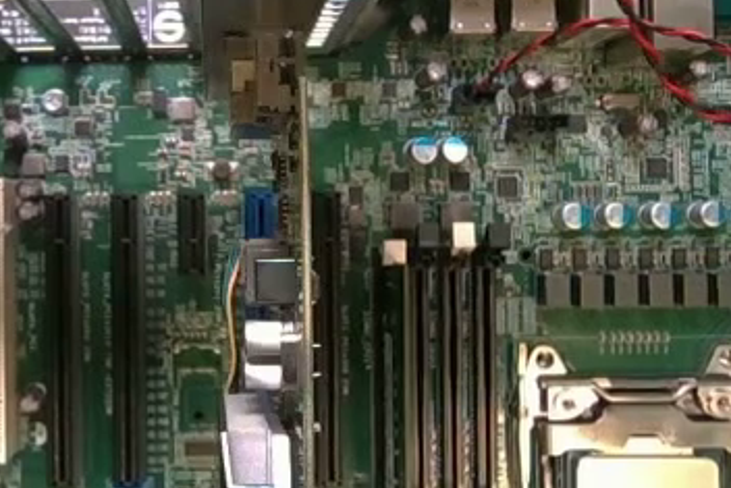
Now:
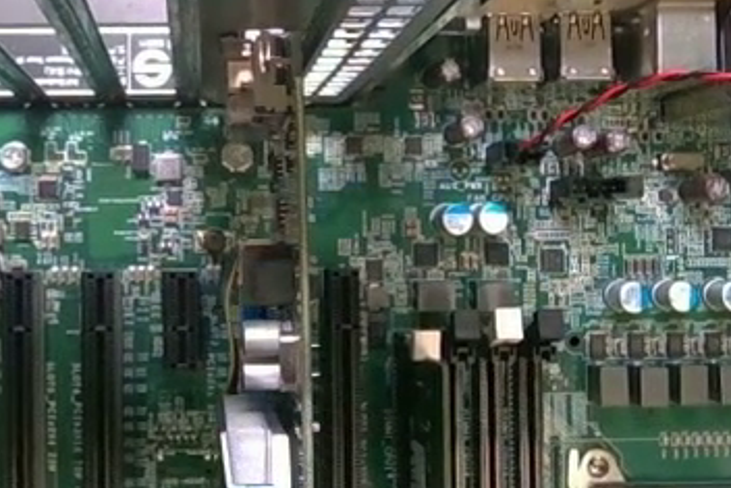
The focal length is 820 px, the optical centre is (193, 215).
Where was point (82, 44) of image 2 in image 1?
[110, 4]
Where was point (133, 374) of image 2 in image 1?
[154, 281]
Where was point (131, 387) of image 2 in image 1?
[152, 292]
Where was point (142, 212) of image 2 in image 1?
[161, 147]
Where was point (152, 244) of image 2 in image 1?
[169, 173]
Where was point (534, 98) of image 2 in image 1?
[493, 48]
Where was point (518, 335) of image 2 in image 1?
[471, 244]
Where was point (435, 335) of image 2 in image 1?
[401, 243]
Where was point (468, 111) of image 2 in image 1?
[435, 59]
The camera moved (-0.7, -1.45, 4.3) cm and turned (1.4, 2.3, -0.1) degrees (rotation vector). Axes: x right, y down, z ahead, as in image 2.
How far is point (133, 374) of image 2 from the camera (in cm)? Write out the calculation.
Same point in image 1: (154, 281)
Lens distortion: small
Corrected for the turn = (154, 281) rotated by (-1.4, -2.3, 0.1) degrees = (121, 301)
Parallax in y = 301 - 374 = -73 px
Pixels from centre = 301 - 215 = 86 px
Depth = (focal length * move down - pixels from centre * move ahead) / parallax = (820 * (-1.45) - 86 * 4.3) / (-73) = (-1189 - 369.8) / (-73) = -1558.8 / (-73) = 21.4 cm
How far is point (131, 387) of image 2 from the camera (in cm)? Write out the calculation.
Same point in image 1: (152, 292)
Lens distortion: small
Corrected for the turn = (152, 292) rotated by (-1.4, -2.3, 0.1) degrees = (119, 312)
Parallax in y = 312 - 387 = -75 px
Pixels from centre = 312 - 215 = 97 px
Depth = (focal length * move down - pixels from centre * move ahead) / parallax = (820 * (-1.45) - 97 * 4.3) / (-75) = (-1189 - 417.1) / (-75) = -1606.1 / (-75) = 21.4 cm
